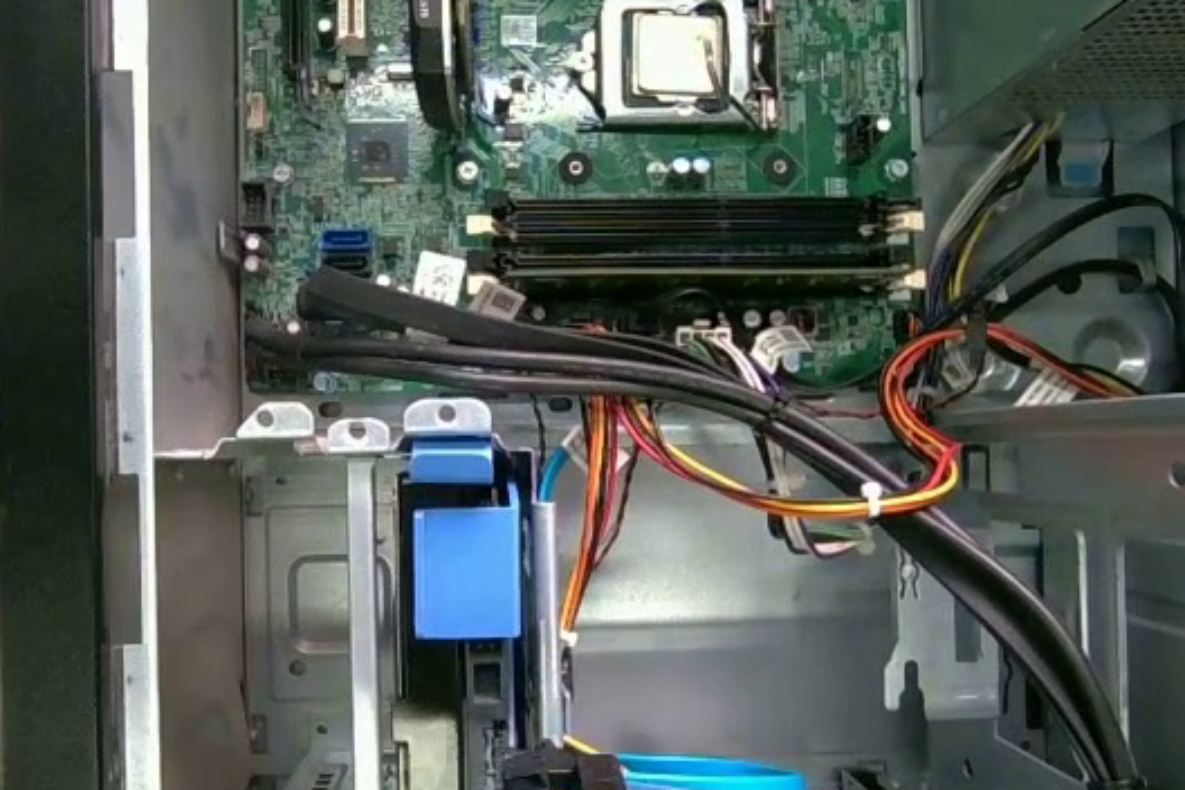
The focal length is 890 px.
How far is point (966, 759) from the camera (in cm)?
30.1
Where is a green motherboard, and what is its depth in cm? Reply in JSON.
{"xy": [342, 158], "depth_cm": 31.7}
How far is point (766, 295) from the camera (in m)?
0.31
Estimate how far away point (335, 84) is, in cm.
31.5
